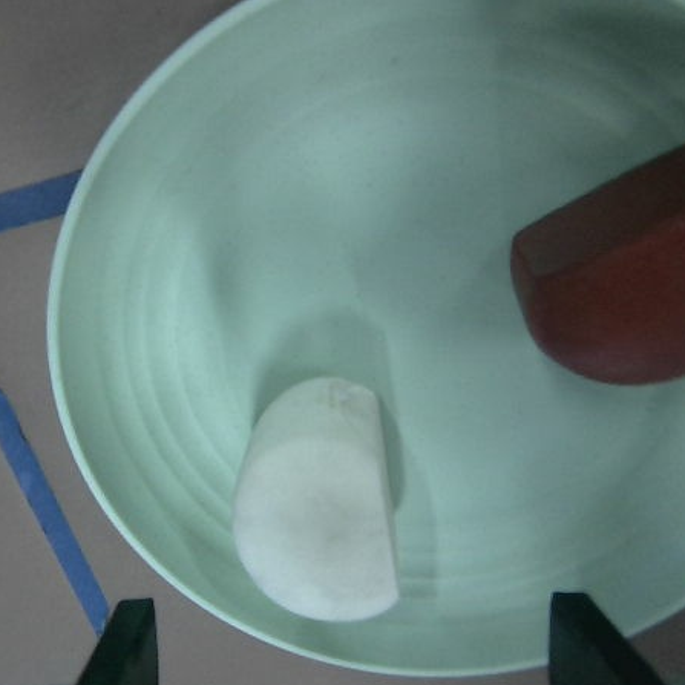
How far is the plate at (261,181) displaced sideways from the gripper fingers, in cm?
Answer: 2.1cm left.
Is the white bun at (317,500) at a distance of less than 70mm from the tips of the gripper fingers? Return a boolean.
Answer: True
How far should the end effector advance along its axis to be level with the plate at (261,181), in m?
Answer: 0.030m.
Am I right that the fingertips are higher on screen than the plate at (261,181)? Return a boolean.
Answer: False.
